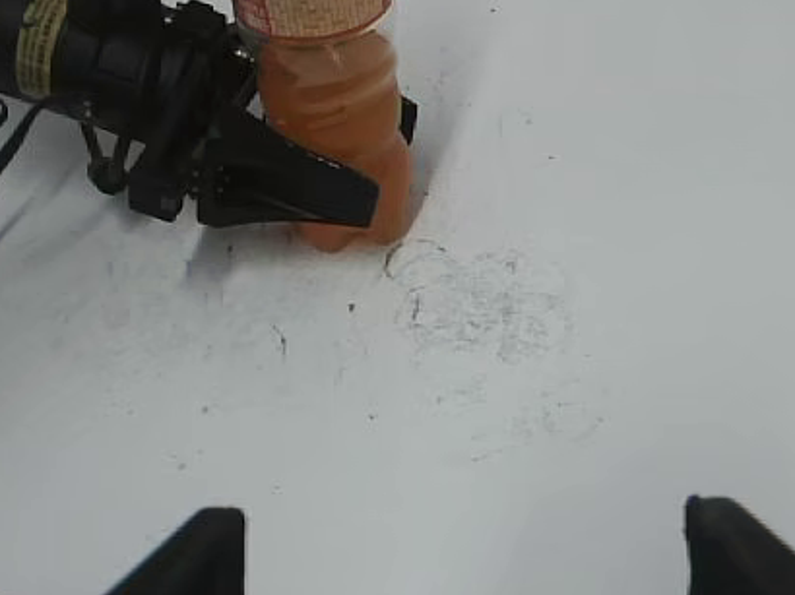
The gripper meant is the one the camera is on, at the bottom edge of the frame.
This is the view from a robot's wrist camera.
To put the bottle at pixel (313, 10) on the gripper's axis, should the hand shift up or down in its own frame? Up.
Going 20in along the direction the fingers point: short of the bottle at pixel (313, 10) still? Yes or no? No.
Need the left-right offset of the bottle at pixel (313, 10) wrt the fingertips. 1.8in left.
